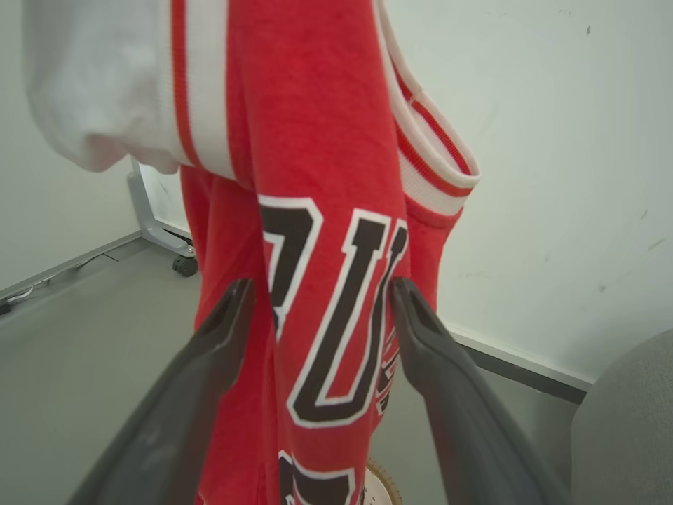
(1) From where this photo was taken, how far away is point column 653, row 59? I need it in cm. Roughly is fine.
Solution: 40cm
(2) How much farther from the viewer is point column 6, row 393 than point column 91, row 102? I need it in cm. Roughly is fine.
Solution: 49cm
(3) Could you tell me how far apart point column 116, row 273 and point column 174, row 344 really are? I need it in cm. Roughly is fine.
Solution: 35cm
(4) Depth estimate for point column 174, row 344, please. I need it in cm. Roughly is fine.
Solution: 72cm
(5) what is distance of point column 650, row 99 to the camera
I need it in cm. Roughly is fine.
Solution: 42cm
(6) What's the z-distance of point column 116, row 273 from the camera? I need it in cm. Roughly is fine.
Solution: 92cm
